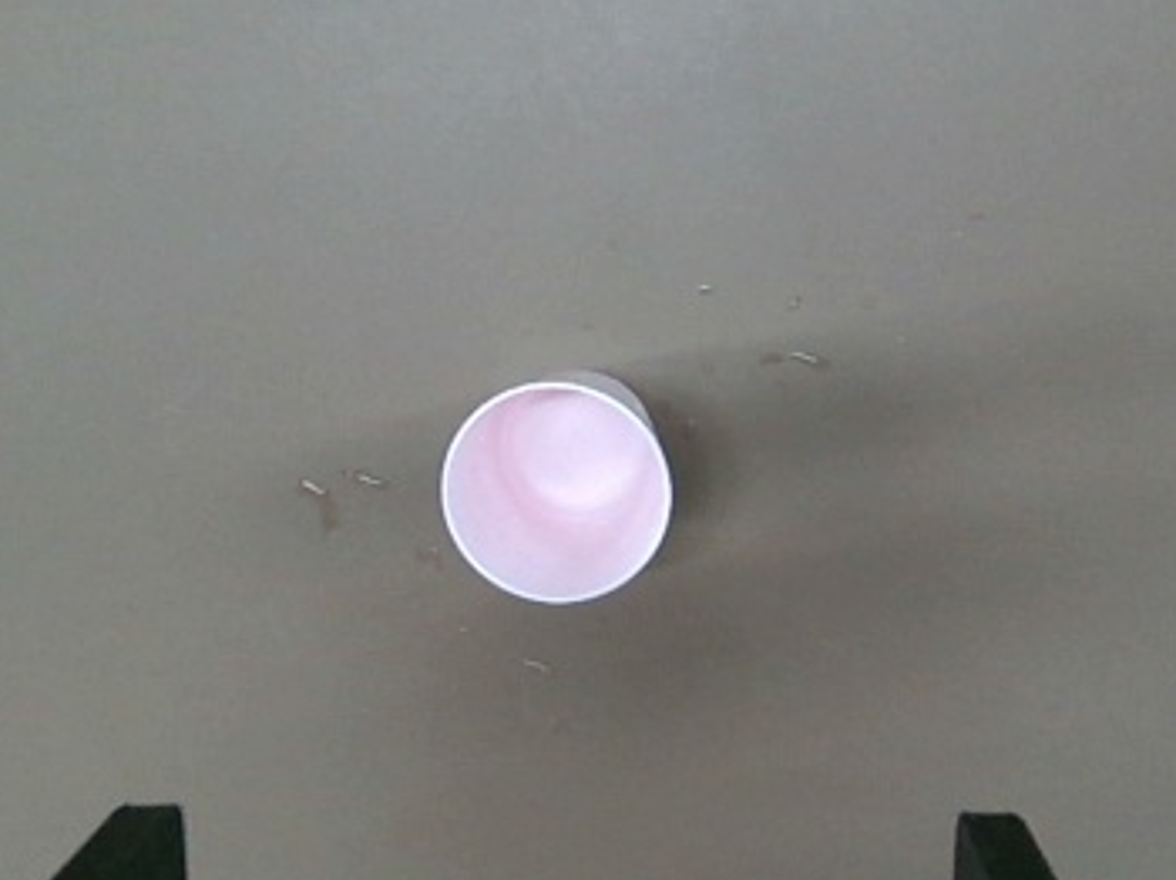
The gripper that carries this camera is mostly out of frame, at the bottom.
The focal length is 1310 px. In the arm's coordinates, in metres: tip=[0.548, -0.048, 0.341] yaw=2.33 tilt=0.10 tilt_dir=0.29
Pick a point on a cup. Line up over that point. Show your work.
Cup: at (552, 488)
Where the gripper would land: (674, 350)
Error right in the image ≈ -0.049 m
Error up in the image ≈ -0.053 m
Image right, in the arm's axes = (cos(yaw), sin(yaw)) = (cos(2.33), sin(2.33)) = (-0.688, 0.725)
Image up, in the arm's axes = (-sin(yaw), cos(yaw)) = (-0.725, -0.688)
Move = error right × image right + error up × image up = -0.049 × (-0.688, 0.725) + (-0.053) × (-0.725, -0.688) = (0.072, 0.001) m
Goal = tip + move = (0.548, -0.048) + (0.072, 0.001) = (0.620, -0.047) m
Distance to move = √(0.072² + 0.001²) = 0.072 m
Lined up before the move (within 0.02 m)? 0.072 ≥ 0.02, so no
